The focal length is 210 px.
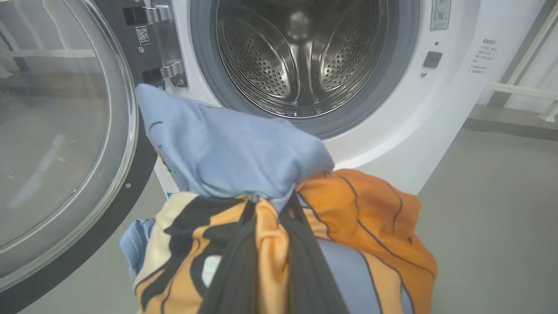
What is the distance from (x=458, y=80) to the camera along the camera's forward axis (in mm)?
310

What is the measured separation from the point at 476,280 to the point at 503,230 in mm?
238

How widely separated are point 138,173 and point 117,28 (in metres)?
0.182

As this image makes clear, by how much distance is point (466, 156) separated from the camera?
2.975 ft

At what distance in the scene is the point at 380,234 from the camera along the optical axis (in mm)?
114

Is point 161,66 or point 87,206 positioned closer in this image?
point 87,206

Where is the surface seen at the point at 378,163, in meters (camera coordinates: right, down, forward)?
(0.190, 0.020, 0.411)

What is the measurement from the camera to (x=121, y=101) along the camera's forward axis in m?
0.253

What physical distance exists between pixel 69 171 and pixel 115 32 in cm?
16.1

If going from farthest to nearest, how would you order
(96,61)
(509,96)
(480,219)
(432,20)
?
1. (509,96)
2. (480,219)
3. (432,20)
4. (96,61)

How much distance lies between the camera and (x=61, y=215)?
0.724ft

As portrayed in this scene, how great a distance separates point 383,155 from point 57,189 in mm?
467

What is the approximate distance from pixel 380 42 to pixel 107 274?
0.697 meters

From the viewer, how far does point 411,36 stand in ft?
0.967

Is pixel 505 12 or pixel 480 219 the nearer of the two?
pixel 505 12

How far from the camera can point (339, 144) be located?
1.344ft

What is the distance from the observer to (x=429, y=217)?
2.082ft

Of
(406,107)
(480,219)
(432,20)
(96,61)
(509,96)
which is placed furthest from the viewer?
(509,96)

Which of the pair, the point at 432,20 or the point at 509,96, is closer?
the point at 432,20

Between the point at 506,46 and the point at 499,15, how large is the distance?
0.047 metres

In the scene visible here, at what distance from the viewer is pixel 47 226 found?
0.694 ft

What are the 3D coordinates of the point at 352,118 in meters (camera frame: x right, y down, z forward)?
(0.127, -0.059, 0.374)

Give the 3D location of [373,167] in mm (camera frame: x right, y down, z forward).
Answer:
(184, 29, 418)
